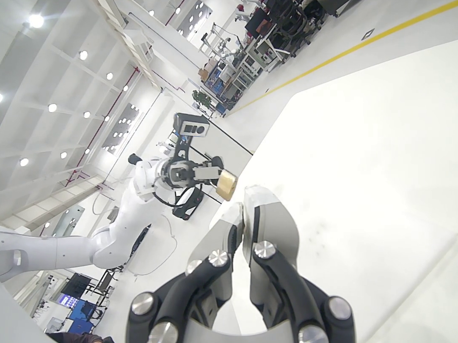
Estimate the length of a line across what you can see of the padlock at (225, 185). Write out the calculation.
Real size ≈ 4.3 cm
Opposite edges: (222, 197), (230, 173)
Apparent size = √((230 - 222)² + (197 - 173)²) = 25 px
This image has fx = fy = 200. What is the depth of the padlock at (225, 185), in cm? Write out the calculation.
Distance = focal length · real size / apparent size = 200 · 4.3 / 25 = 34.4 cm
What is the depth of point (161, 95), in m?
6.018
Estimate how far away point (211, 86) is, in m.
5.735
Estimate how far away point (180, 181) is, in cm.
38.8
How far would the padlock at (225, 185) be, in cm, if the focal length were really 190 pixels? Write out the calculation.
Distance = focal length · real size / apparent size = 190 · 4.3 / 25 = 32.7 cm
